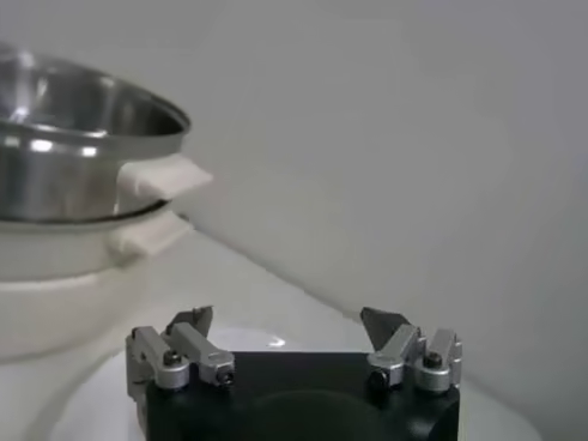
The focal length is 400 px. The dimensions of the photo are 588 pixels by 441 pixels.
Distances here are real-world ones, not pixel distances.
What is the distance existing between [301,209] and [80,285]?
349 millimetres

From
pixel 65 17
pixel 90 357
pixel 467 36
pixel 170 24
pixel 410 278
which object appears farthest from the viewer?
pixel 65 17

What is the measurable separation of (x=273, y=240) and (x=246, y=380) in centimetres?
50.2

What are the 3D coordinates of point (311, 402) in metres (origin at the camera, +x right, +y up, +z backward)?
(0.006, -0.061, -0.134)

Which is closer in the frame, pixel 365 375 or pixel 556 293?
pixel 365 375

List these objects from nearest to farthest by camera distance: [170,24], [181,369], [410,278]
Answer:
[181,369], [410,278], [170,24]

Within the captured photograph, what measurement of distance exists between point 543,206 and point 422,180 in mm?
139

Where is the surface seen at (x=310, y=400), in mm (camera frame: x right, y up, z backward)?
(5, -61, -134)

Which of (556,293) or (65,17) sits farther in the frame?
(65,17)

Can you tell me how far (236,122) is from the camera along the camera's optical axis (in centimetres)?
63.4

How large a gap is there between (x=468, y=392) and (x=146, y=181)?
0.481 m

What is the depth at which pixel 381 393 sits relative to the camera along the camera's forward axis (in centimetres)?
14.4

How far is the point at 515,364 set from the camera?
0.530 m

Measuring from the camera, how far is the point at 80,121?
1.561ft

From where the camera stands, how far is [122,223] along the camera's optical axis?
32.6 cm

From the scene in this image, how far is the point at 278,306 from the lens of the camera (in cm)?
53.4

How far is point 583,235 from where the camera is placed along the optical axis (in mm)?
471

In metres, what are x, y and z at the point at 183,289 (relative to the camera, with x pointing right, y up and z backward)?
(-0.139, -0.086, -0.490)

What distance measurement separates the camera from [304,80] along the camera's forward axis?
57.6cm

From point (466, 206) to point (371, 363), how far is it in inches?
16.38

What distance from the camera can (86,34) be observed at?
72.9cm

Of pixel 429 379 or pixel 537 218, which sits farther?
pixel 537 218

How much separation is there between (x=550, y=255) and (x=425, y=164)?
18.1 cm
